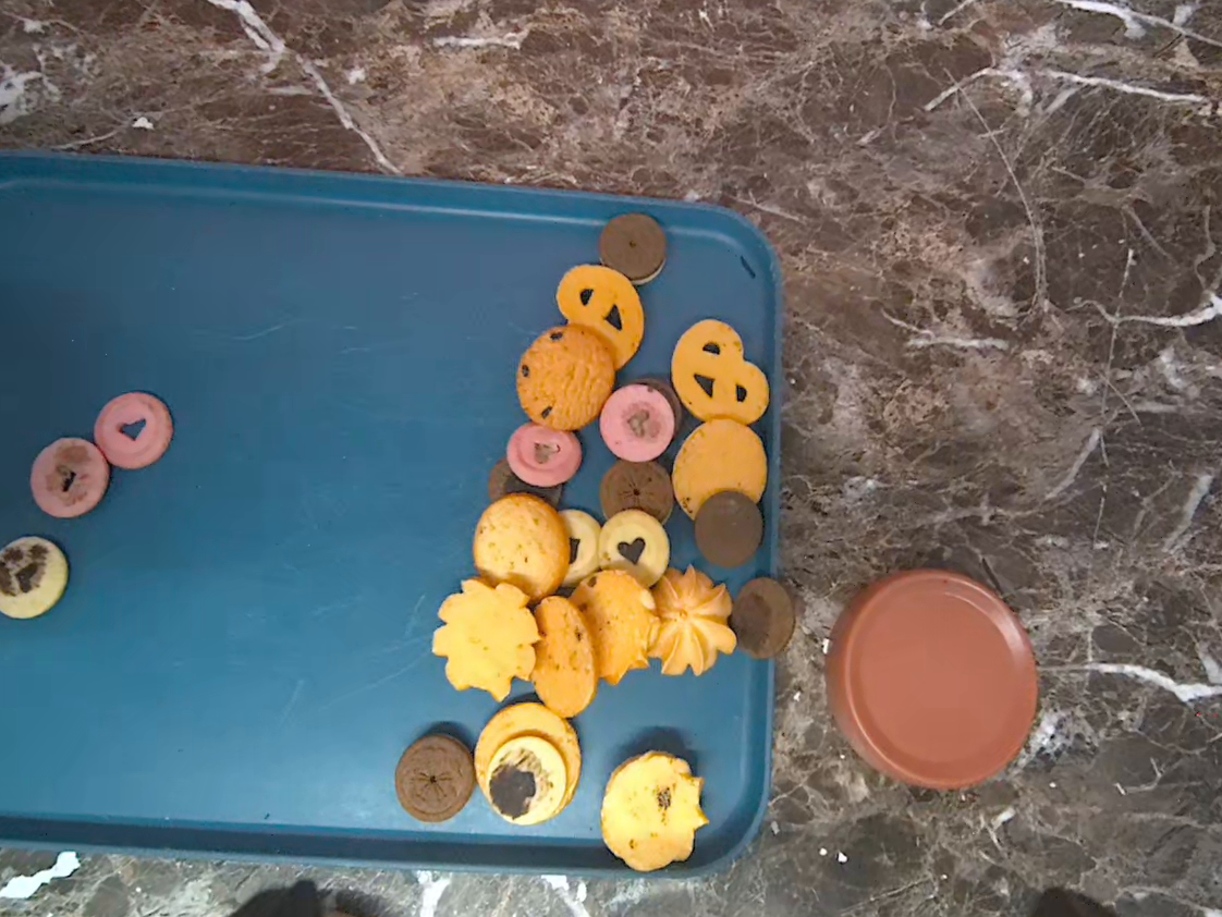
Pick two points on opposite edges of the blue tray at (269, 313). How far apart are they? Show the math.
True span ≈ 27.6 cm
Edge pixels: (272, 860), (311, 172)
Apparent span = √((311 − 272)² + (860 − 172)²) = 689 px
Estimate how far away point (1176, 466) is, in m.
0.338
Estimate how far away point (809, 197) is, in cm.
35.6
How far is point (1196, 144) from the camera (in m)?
0.372
